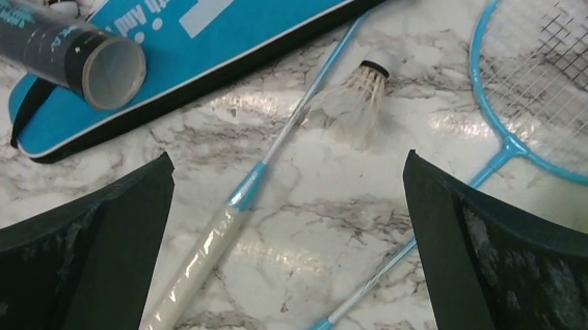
**How much more must the gripper move forward for its fingers to be level with the black cylindrical tube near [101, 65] in inches? Roughly is fine. Answer in a sentence.**
The black cylindrical tube is 7 inches ahead.

**is the black cylindrical tube left of the jaws
Write 1 for yes and 0 for no.**
1

**Is the white feather shuttlecock near [348, 103] still farther away than 3 inches along the line the tool tip is pointing? Write 1 for yes and 0 for no.**
1

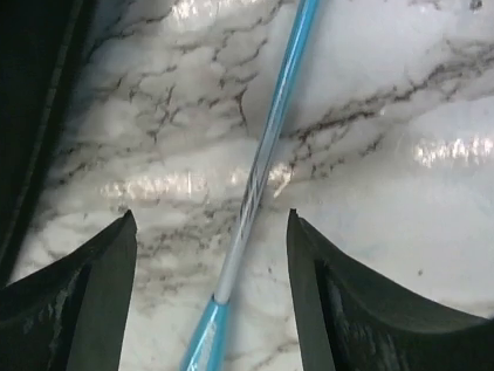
**is the blue shaft left of the jaws
Write 1 for yes and 0 for no.**
0

**Is the blue shaft still farther away than 3 inches along the line the tool tip is pointing? Write 1 for yes and 0 for no.**
0

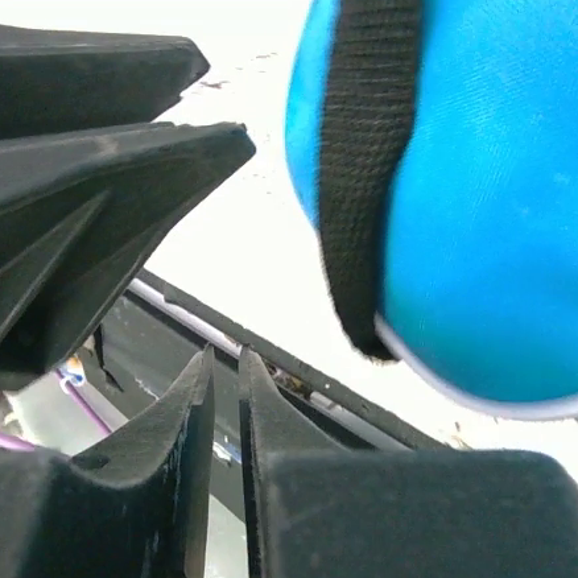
**is the black strap near [370, 96] left of the jaws
Write 1 for yes and 0 for no.**
0

